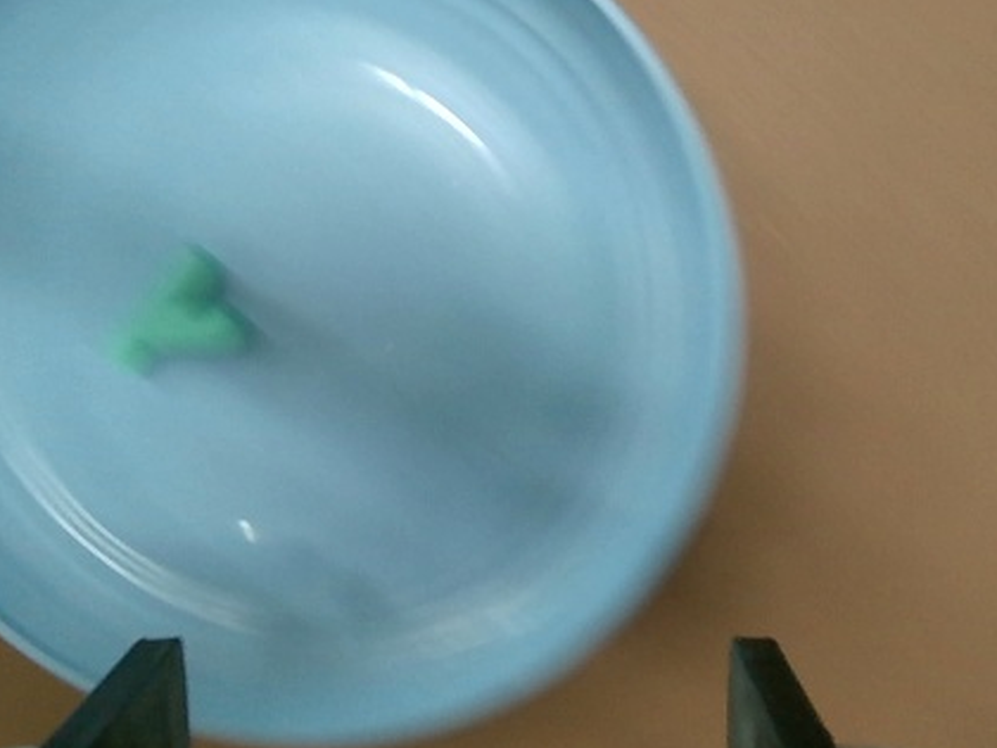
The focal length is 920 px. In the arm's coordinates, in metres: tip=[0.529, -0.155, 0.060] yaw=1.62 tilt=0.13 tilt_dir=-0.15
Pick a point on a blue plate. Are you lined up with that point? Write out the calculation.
Blue plate: at (276, 264)
Spot straight below the gripper: (481, 510)
Error right in the picture ≈ -0.046 m
Error up in the picture ≈ 0.061 m
Picture right, in the arm's axes = (cos(yaw), sin(yaw)) = (cos(1.62), sin(1.62)) = (-0.049, 0.999)
Picture up, in the arm's axes = (-sin(yaw), cos(yaw)) = (-0.999, -0.049)
Move = error right * picture right + error up * picture up = -0.046 * (-0.049, 0.999) + 0.061 * (-0.999, -0.049) = (-0.059, -0.049) m
Target = tip + move = (0.529, -0.155) + (-0.059, -0.049) = (0.470, -0.204) m
Distance to move = sqrt((-0.059)^2 + (-0.049)^2) = 0.077 m
Lined up (within 0.02 m)? 0.077 >= 0.02, so no
